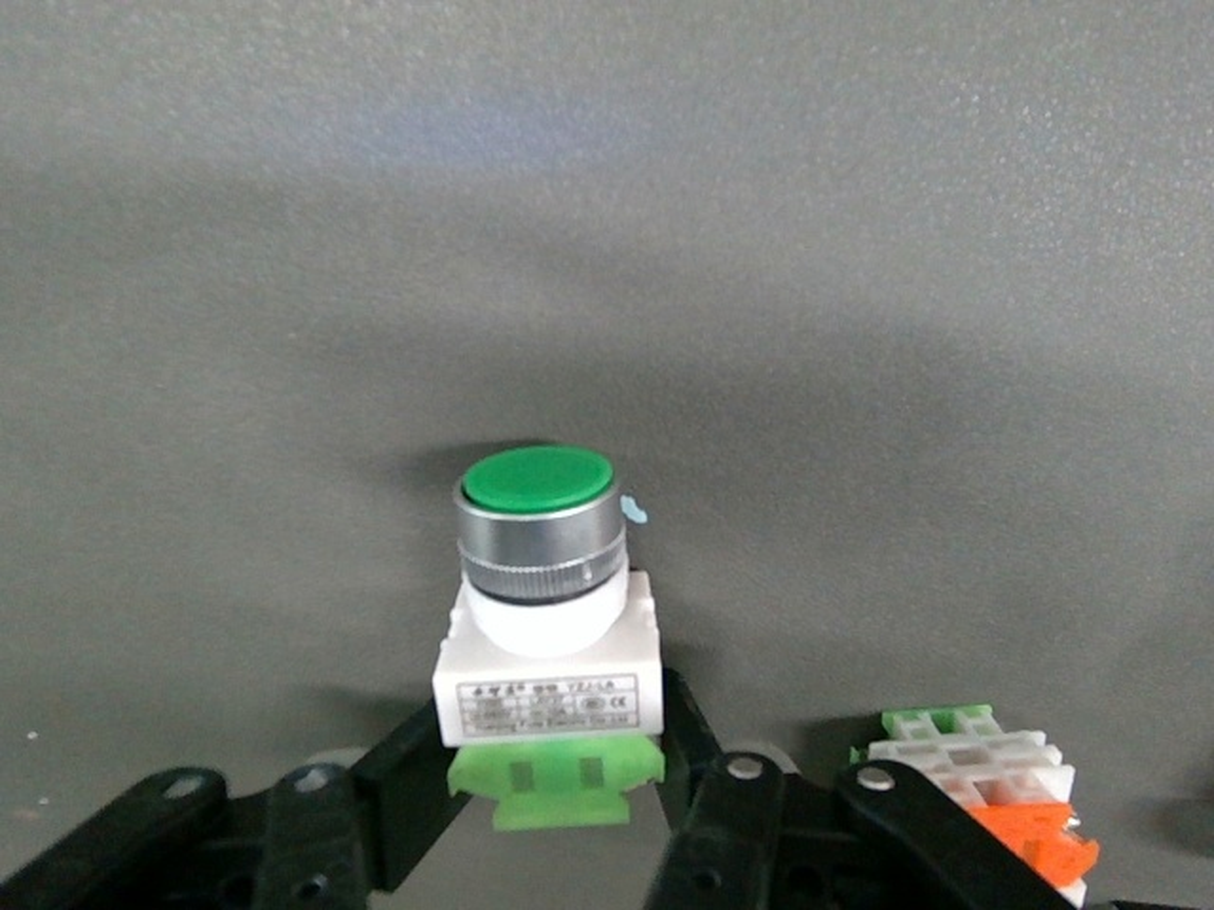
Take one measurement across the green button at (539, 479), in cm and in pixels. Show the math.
Real span ≈ 2.3 cm
Edges: (465, 479), (611, 479)
Span in the image = 611 − 465 = 146 px
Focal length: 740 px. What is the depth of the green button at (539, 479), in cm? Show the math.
Depth = focal length × real span / span in the image = 740 × 2.3 / 146 = 11.7 cm
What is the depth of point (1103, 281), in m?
0.128
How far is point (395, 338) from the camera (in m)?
0.127
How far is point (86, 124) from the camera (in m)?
0.114
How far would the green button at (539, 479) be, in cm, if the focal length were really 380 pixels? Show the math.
Depth = focal length × real span / span in the image = 380 × 2.3 / 146 = 6.0 cm
